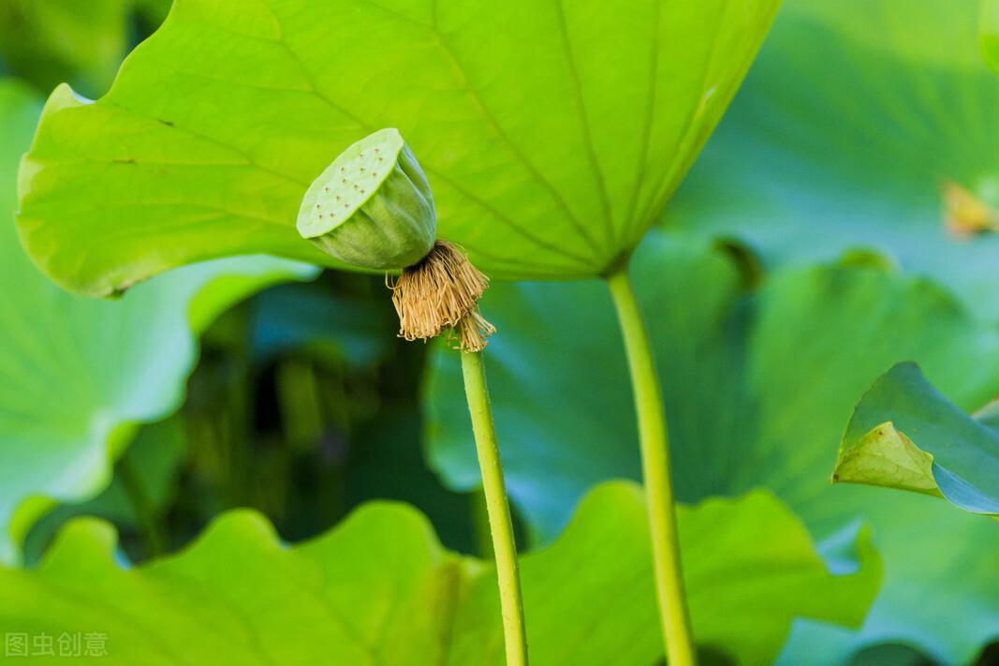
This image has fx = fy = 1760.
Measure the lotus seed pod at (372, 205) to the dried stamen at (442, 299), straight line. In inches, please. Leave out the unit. 2.4
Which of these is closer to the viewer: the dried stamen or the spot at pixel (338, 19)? dried stamen
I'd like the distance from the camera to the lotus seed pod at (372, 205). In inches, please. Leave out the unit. 32.1
